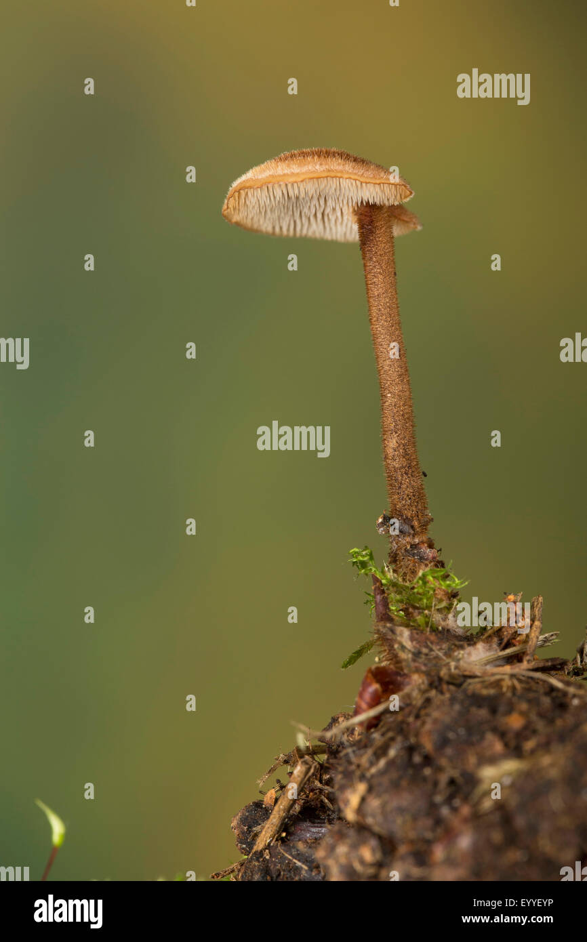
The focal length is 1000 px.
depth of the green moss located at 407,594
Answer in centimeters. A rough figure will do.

10 centimeters

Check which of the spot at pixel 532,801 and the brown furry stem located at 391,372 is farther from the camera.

the brown furry stem located at 391,372

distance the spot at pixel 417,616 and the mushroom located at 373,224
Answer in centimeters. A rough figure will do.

4 centimeters

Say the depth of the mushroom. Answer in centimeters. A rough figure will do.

11 centimeters

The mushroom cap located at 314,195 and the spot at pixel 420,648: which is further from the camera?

the mushroom cap located at 314,195

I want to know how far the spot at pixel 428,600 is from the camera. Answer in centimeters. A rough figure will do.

9 centimeters

